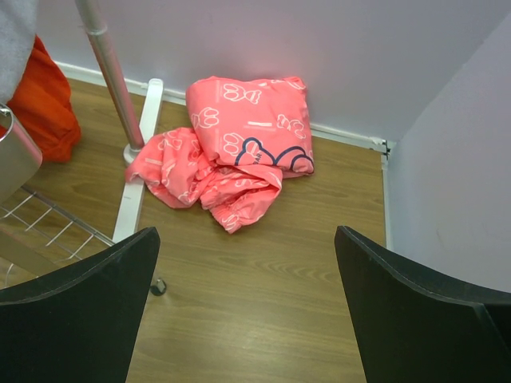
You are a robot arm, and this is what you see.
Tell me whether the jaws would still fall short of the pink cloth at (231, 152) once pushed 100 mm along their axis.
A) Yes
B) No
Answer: A) Yes
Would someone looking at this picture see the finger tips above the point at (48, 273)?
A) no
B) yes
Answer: B) yes
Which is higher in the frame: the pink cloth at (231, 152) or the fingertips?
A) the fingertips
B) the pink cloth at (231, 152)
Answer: B) the pink cloth at (231, 152)
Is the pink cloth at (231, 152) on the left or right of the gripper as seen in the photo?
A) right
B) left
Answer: B) left
